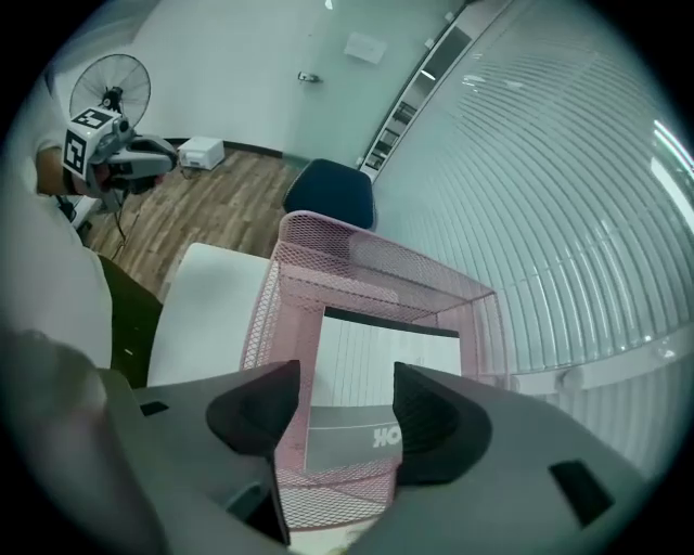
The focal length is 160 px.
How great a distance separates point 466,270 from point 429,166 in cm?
43.8

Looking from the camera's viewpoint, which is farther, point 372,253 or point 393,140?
point 393,140

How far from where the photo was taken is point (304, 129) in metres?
1.437

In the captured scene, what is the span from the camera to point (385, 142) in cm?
151.3

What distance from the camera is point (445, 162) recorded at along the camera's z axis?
1.409ft

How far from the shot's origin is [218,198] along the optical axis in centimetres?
145.9

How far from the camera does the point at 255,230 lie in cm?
144.5

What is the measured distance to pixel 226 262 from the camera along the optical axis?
0.381 meters

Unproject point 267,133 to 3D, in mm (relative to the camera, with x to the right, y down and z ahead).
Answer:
(-1108, -1991, 1704)

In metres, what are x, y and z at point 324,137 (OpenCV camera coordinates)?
(-0.252, -1.585, 1.511)

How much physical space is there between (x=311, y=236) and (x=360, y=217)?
28.61 inches

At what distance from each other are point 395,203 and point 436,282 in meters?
0.614

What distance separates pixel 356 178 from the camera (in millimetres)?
688

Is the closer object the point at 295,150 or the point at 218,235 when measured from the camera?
the point at 218,235

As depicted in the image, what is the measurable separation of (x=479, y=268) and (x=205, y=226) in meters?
2.027

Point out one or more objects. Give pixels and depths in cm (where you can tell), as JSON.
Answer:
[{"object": "organizer", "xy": [325, 234], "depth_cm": 14.5}, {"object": "notebook", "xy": [385, 347]}, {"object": "floor fan", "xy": [108, 81]}]

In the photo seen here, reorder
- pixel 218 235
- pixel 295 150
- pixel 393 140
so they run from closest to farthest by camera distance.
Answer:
1. pixel 218 235
2. pixel 393 140
3. pixel 295 150

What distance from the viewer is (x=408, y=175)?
0.636m
